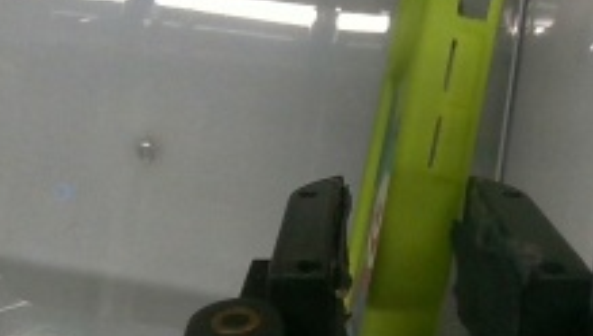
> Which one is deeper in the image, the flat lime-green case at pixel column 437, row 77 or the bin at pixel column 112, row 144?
The bin
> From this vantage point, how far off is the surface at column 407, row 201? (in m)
0.090 meters
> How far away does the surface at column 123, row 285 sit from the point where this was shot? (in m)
0.198 meters
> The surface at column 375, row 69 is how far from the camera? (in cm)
18.6 centimeters
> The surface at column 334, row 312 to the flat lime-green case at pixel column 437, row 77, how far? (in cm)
3.9 centimeters
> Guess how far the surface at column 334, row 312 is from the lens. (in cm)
7.6 centimeters
